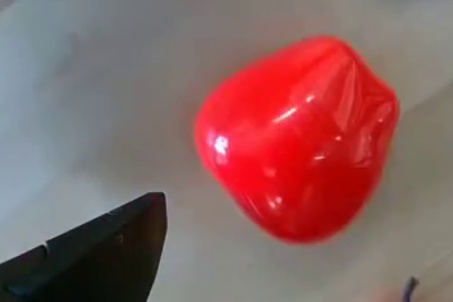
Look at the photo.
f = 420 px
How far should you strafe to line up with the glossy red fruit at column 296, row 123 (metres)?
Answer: 0.006m left
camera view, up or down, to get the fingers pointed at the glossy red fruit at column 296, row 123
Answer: up
